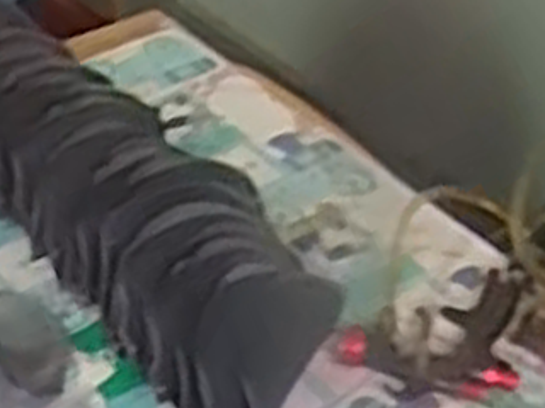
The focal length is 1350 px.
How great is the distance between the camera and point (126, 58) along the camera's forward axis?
59.67 inches

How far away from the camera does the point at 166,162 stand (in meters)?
1.17

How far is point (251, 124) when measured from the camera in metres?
1.40

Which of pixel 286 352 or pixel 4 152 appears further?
pixel 4 152

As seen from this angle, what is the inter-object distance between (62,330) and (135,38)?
1.714ft

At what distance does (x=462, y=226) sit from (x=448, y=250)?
0.02 m

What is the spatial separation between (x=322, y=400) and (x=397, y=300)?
0.12m

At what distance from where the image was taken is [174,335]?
972mm

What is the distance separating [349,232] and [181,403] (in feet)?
1.11

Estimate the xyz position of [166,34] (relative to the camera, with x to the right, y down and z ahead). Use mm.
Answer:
(-122, -192, 1553)

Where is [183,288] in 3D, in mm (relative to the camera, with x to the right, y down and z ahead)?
(-68, 64, 1025)

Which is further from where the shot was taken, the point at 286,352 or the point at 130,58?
the point at 130,58

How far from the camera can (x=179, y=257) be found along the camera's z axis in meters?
1.05

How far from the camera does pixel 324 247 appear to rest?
1.26 m

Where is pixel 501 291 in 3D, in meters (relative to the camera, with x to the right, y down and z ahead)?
(0.198, 0.076, 1.179)

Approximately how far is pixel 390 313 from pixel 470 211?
0.483ft

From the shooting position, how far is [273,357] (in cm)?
98.3

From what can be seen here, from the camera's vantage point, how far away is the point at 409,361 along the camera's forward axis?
3.572ft

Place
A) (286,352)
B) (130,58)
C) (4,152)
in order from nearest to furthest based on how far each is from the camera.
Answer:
(286,352), (4,152), (130,58)

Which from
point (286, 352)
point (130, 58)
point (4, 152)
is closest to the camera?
point (286, 352)

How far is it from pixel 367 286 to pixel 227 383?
0.22m

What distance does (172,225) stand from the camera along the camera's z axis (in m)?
1.08
